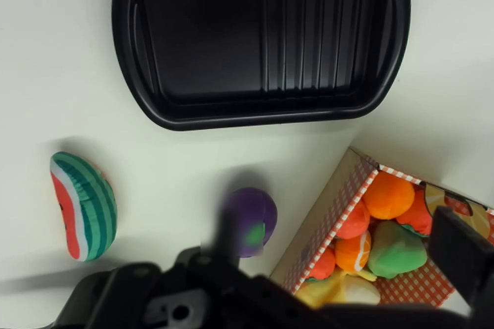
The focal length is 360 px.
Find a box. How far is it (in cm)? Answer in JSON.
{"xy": [420, 286], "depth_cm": 44.4}
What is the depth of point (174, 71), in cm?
34.8
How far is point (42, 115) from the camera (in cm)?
35.8
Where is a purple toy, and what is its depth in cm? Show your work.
Location: (249, 202)
Edge pixels: (245, 187), (262, 248)
Size in the image = √((262 − 245)² + (248 − 187)²) = 63 px
True size ≈ 6.8 cm
Distance = focal length × true size ÷ size in the image = 360 × 6.8 ÷ 63 = 38.9 cm
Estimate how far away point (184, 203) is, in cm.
42.8
